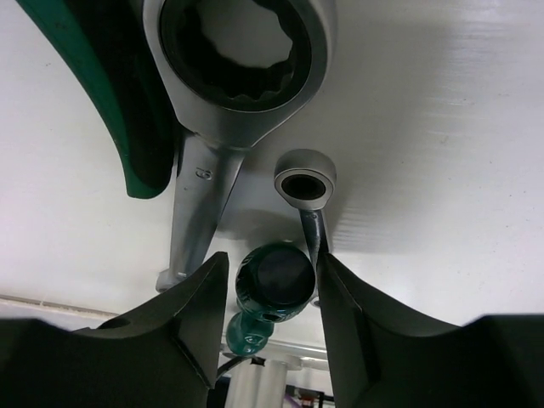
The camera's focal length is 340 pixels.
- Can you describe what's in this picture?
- Dark gripper fingers are at a green, rounded tool handle on a white surface, near two silver ring-ended wrenches and a green and black handle.
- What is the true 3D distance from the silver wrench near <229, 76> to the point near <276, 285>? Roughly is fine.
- 0.08 m.
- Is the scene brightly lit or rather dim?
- Rather dim, with dark shadows
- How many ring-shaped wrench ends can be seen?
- Two
